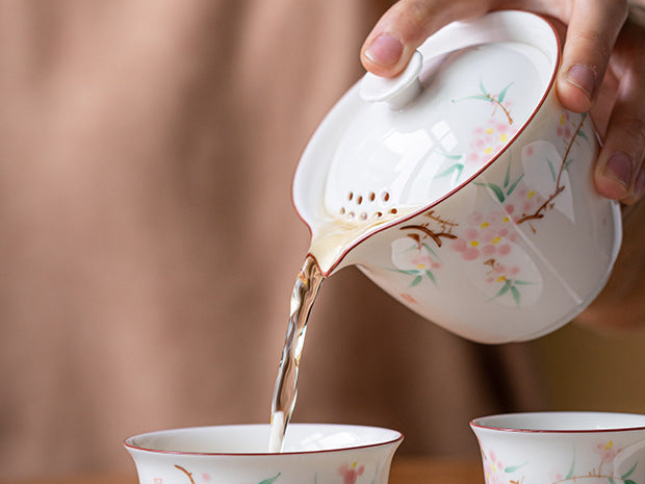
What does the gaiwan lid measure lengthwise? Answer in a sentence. It's about 9.7 cm long.
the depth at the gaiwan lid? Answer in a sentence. It's roughly 50.2 cm from the lens.
